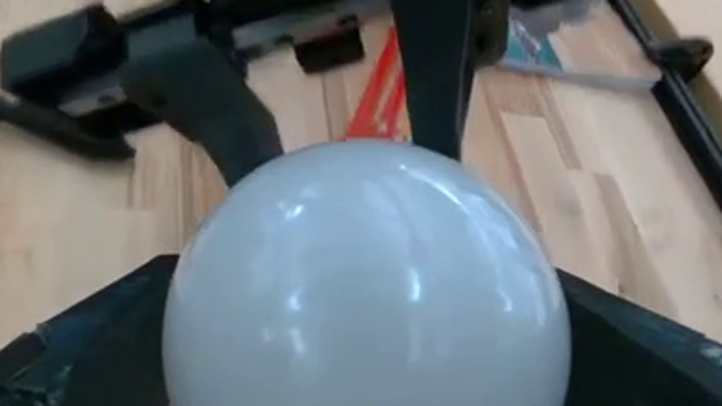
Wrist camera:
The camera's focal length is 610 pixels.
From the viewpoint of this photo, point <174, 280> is 87 millimeters away.
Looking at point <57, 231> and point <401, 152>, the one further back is point <57, 231>.
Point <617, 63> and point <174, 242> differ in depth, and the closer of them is point <174, 242>.
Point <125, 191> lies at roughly 343 millimeters from the camera.
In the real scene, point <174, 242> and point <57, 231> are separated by 62 millimeters, point to point.
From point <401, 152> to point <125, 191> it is 290 millimeters.
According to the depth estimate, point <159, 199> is 348 millimeters from the camera.
